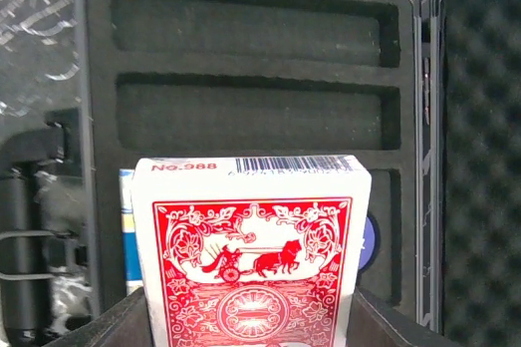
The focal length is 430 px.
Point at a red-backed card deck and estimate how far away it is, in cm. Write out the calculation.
Pixel: (250, 222)
Edge pixels: (145, 284), (355, 281)
Span in pixels = √((355 − 145)² + (284 − 281)²) = 210 px
True span ≈ 6.2 cm
Depth = focal length × true span ÷ span in pixels = 430 × 6.2 ÷ 210 = 12.7 cm
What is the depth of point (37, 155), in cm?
23.3
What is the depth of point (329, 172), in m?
0.112
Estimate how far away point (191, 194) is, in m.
0.111
